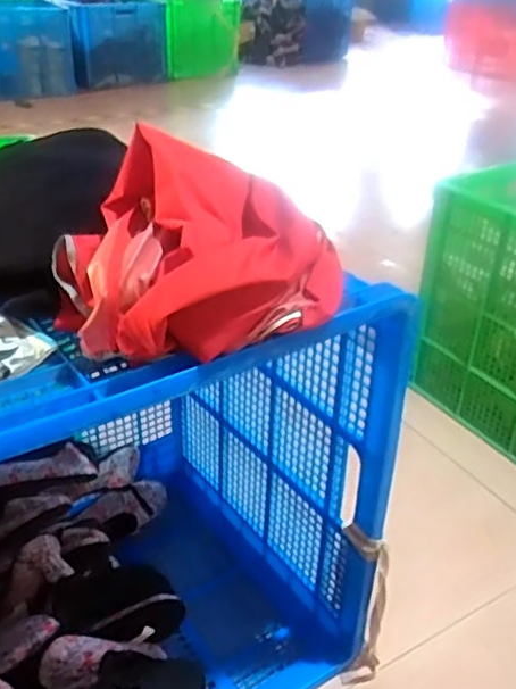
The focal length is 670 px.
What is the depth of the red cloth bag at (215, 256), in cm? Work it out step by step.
Edge pixels: (52, 267), (343, 269)
Physical size ≈ 28.3 cm
Apparent size = √((343 − 52)² + (269 − 267)²) = 291 px
Distance = focal length × physical size ÷ apparent size = 670 × 28.3 ÷ 291 = 65.2 cm
